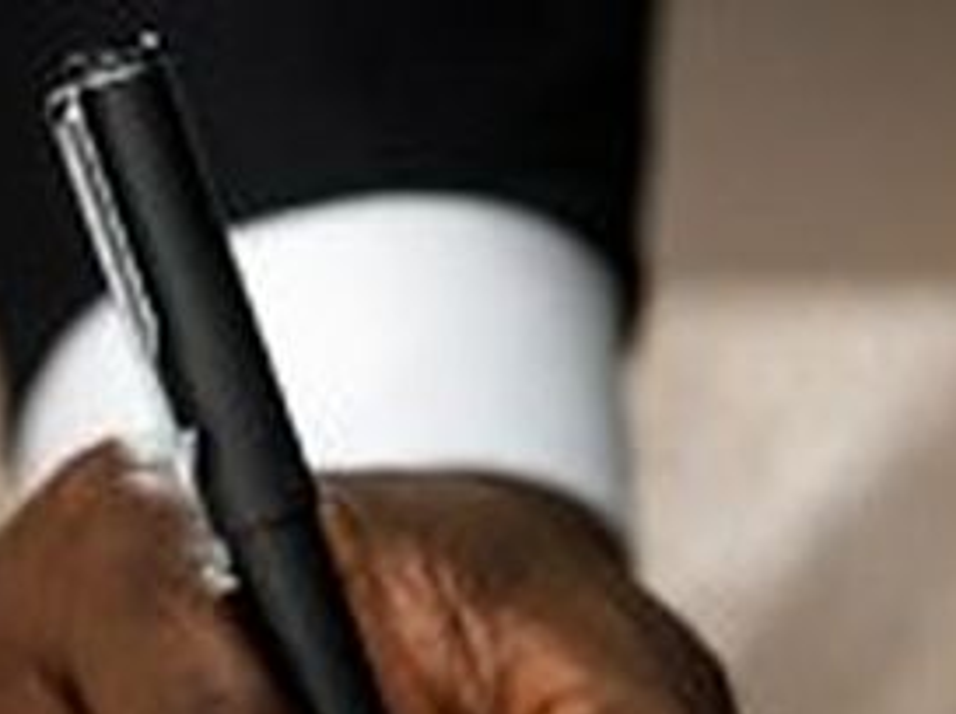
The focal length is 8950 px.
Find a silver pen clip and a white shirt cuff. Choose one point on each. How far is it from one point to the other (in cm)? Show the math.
Silver pen clip: at (134, 306), depth ~ 85.9 cm
White shirt cuff: at (397, 348), depth ~ 98.7 cm
Offset across the image ~ 2.8 cm
Depth offset = 98.7 - 85.9 = 12.8 cm
Distance = sqrt(offset across the image**2 + depth offset**2) = sqrt(2.8**2 + 12.8**2) = 13.1 cm
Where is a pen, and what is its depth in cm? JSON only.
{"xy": [257, 498], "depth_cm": 86.6}
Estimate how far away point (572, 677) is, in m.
0.885
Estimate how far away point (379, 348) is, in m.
0.987
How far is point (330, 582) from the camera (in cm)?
87.0
